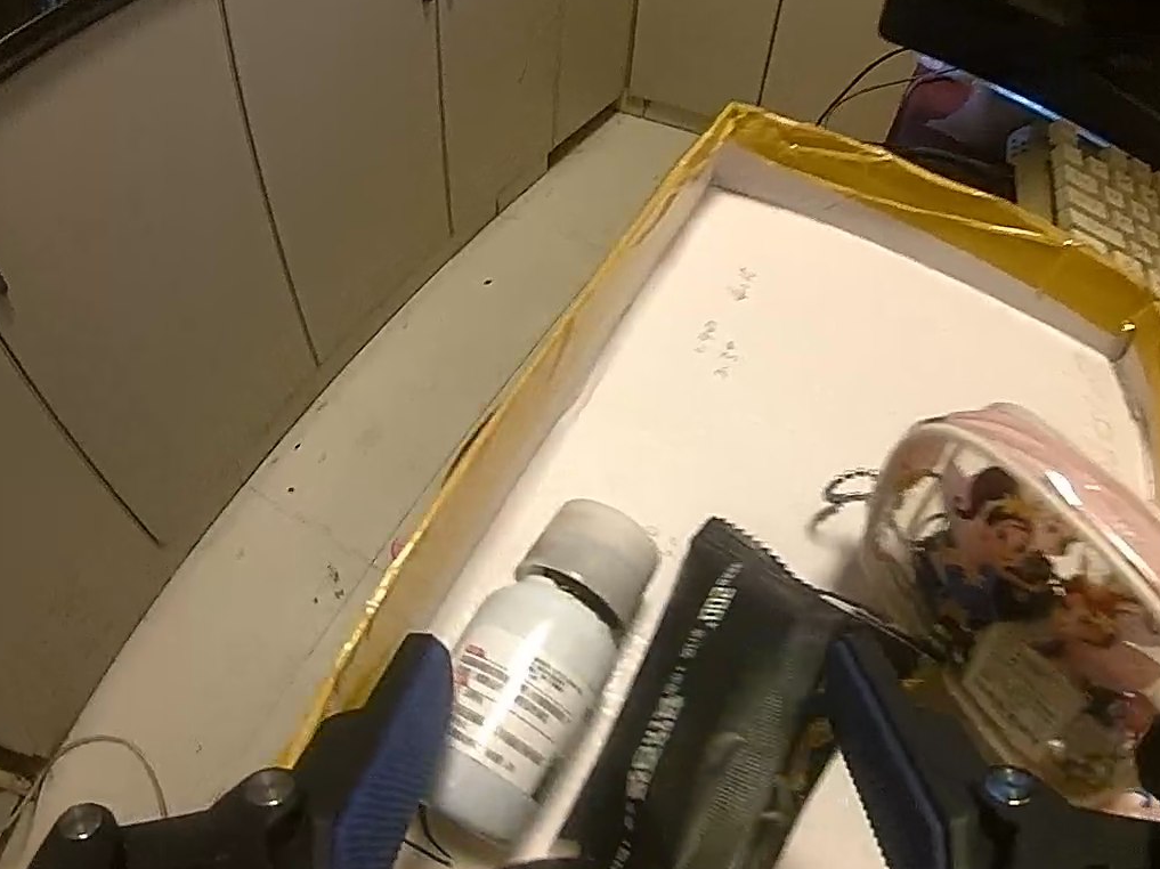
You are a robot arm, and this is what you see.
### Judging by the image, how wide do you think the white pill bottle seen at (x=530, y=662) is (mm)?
32 mm.

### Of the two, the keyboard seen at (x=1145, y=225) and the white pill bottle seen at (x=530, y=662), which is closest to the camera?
The white pill bottle.

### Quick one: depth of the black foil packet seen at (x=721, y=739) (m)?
0.131 m.

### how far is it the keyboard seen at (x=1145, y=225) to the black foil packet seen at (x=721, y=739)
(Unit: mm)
373 mm.

